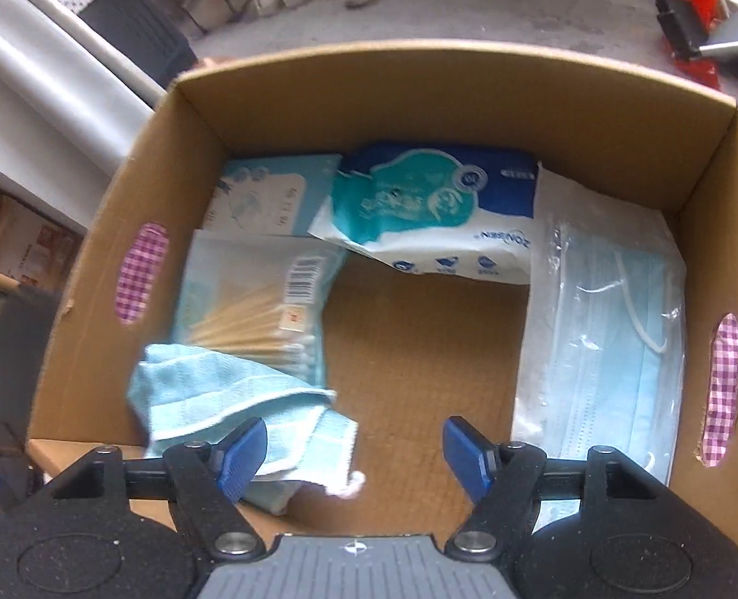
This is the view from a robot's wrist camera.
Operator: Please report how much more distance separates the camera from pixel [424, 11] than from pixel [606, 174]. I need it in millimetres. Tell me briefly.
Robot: Subtracting the depth of pixel [606, 174] from that of pixel [424, 11] gives 859 mm.
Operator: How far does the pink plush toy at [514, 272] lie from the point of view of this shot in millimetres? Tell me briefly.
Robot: I don't see the pink plush toy anywhere in the frame.
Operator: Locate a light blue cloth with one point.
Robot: [228, 392]
